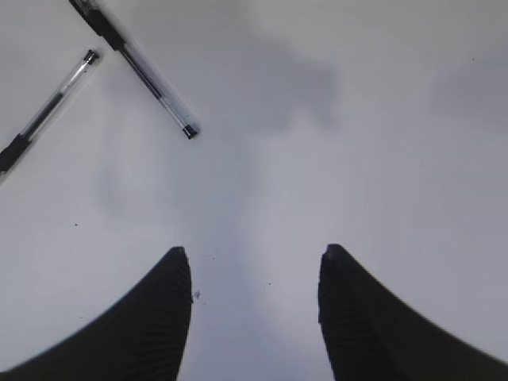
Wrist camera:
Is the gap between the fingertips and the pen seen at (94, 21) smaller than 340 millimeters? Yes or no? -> Yes
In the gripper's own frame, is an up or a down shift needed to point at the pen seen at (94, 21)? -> Up
